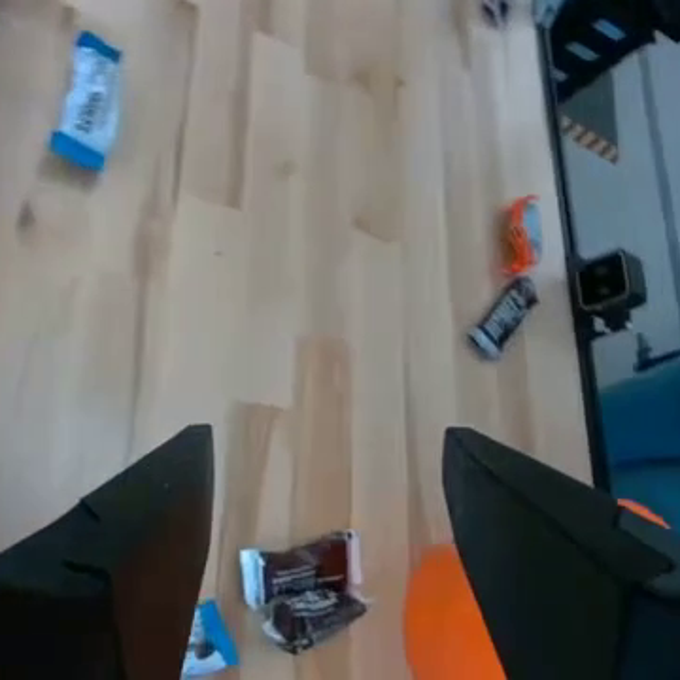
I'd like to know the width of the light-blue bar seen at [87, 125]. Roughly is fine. Approximately 3 cm
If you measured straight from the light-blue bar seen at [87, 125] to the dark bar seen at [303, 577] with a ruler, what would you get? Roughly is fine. Approximately 28 cm
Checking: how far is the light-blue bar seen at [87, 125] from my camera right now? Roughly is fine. Approximately 35 cm
